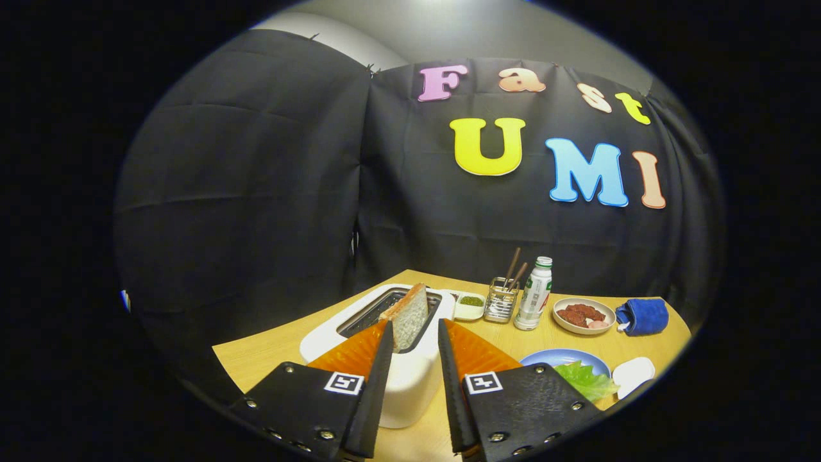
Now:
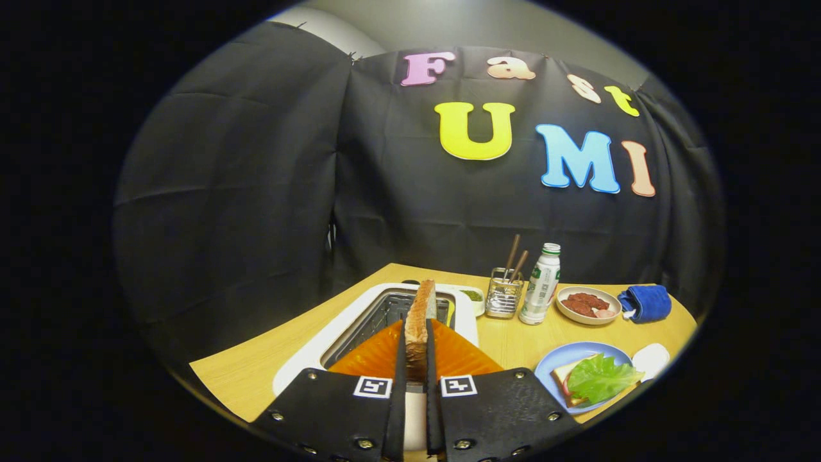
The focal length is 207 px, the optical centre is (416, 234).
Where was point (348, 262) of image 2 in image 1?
[369, 268]
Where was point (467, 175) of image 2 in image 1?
[480, 190]
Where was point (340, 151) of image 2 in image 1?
[364, 164]
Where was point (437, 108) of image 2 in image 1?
[452, 124]
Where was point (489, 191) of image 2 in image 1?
[499, 205]
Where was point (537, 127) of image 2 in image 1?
[547, 141]
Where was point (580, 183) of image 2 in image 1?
[587, 197]
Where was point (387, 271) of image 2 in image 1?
[402, 277]
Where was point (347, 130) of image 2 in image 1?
[369, 144]
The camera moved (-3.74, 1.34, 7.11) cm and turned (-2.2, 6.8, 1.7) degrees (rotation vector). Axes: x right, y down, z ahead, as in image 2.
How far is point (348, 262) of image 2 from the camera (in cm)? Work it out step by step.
Same point in image 1: (369, 268)
Lens distortion: small
Corrected for the turn = (369, 268) rotated by (2.2, -6.8, -1.7) degrees = (344, 263)
Disparity in x = 344 - 348 = -4 px, too small to triangulate
Estimated depth ≈ 87.5 cm
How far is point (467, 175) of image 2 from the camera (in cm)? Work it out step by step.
Same point in image 1: (480, 190)
Lens distortion: too large to triangulate
Estimated depth ≈ 71.3 cm
